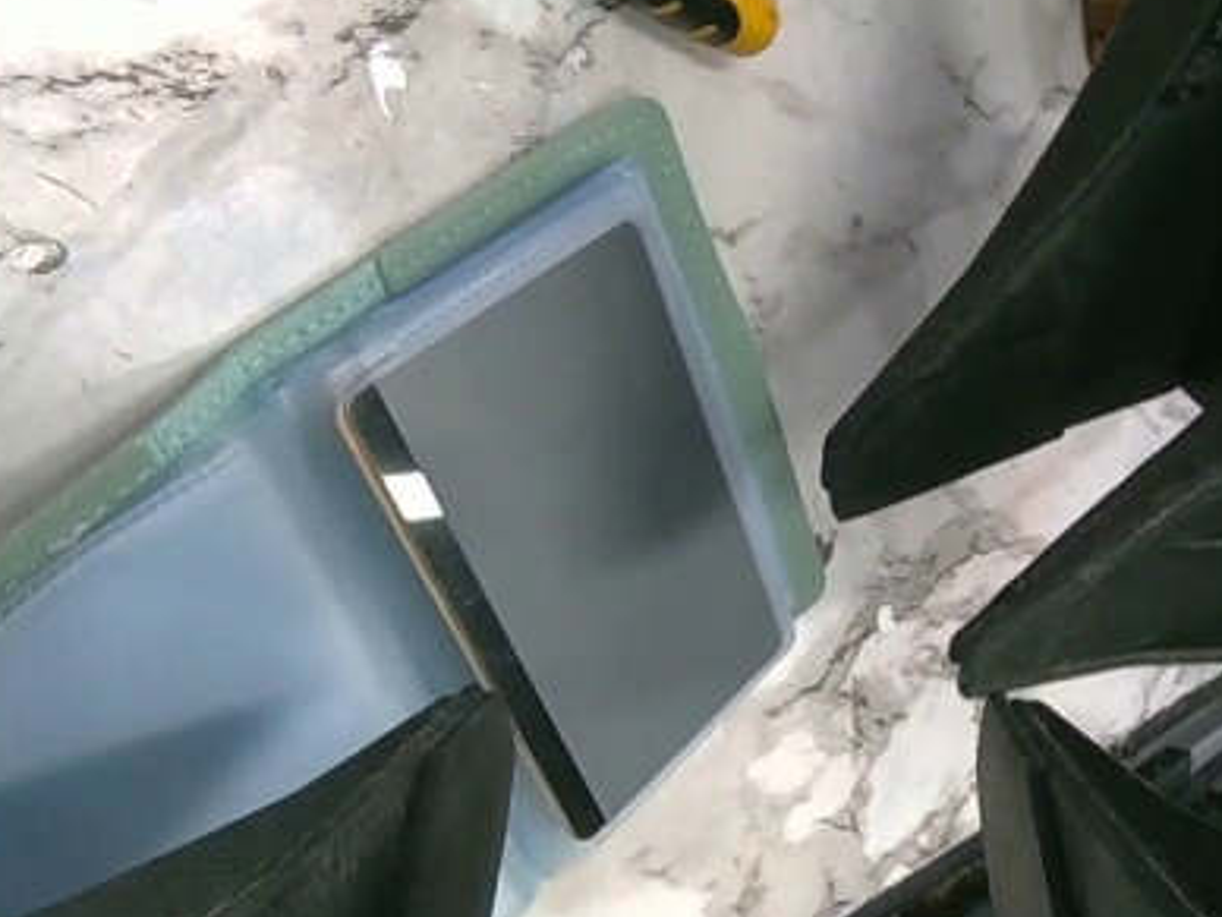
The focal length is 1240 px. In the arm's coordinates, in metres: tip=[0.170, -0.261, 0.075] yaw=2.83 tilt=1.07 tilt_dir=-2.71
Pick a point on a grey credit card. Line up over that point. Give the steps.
Grey credit card: pixel (546, 452)
Spot straight below the gripper: (462, 649)
Offset right in the image ≈ 0.017 m
Offset up in the image ≈ 0.026 m
Image right, in the arm's axes = (cos(yaw), sin(yaw)) = (cos(2.83), sin(2.83)) = (-0.952, 0.307)
Image up, in the arm's axes = (-sin(yaw), cos(yaw)) = (-0.307, -0.952)
Move = offset right × image right + offset up × image up = 0.017 × (-0.952, 0.307) + 0.026 × (-0.307, -0.952) = (-0.024, -0.020) m
New position = tip + move = (0.170, -0.261) + (-0.024, -0.020) = (0.146, -0.281) m
Length of the move = √((-0.024)² + (-0.020)²) = 0.031 m
Lined up to begin with (within 0.02 m)? 0.031 ≥ 0.02, so no
